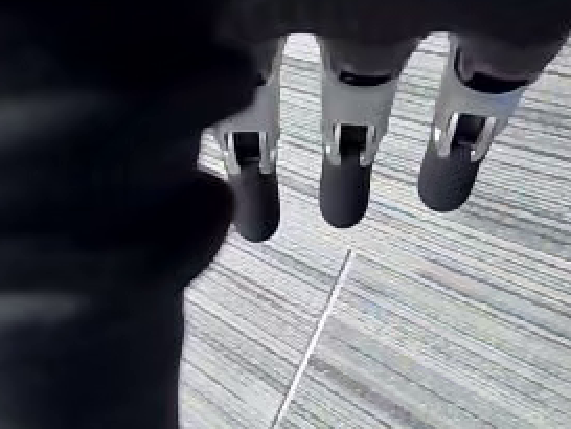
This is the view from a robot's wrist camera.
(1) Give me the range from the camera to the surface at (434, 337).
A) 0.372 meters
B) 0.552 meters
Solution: B
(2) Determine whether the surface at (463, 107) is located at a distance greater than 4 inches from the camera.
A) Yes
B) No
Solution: A
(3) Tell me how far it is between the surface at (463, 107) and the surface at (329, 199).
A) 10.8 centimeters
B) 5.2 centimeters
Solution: B
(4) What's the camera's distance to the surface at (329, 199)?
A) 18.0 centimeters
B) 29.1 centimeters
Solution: A
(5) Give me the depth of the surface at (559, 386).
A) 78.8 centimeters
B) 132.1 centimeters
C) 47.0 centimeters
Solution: C
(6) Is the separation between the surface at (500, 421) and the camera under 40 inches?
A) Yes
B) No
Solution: A
